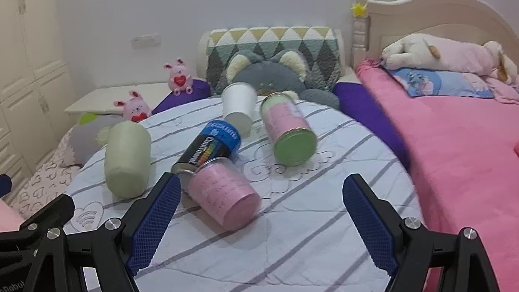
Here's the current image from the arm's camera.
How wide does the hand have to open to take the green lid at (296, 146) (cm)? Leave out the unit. 6.2
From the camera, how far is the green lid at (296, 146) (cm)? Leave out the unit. 32.0
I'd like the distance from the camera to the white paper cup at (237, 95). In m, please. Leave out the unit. 0.435
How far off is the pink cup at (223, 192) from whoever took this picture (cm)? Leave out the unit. 23.3
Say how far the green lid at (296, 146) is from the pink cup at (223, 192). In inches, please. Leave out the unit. 5.1
